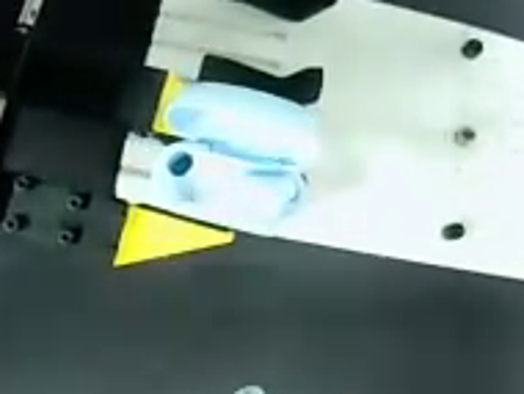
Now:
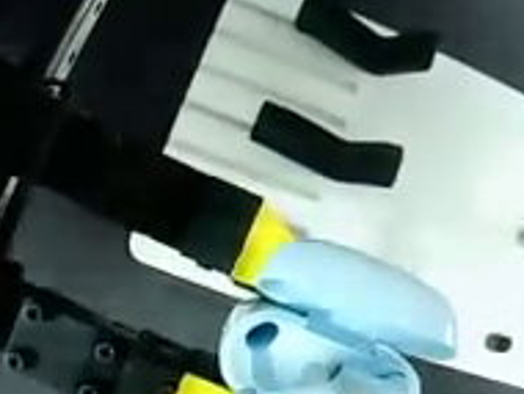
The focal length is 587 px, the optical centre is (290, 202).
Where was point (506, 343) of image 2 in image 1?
[460, 230]
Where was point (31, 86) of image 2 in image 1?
[7, 33]
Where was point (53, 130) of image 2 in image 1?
[23, 53]
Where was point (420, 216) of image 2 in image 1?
[354, 130]
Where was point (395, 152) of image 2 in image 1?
[317, 74]
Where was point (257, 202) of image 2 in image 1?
[164, 73]
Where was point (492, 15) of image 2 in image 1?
out of view
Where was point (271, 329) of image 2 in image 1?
[186, 159]
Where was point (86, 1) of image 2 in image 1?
out of view
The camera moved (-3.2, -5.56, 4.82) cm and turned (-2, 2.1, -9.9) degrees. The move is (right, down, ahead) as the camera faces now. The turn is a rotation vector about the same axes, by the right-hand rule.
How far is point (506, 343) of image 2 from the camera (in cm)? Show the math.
Match in image 1: (460, 230)
Lens distortion: too large to triangulate
Depth ~ 29.4 cm
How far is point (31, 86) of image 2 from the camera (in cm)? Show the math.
Match in image 1: (7, 33)
Lens distortion: too large to triangulate
Depth ~ 12.5 cm
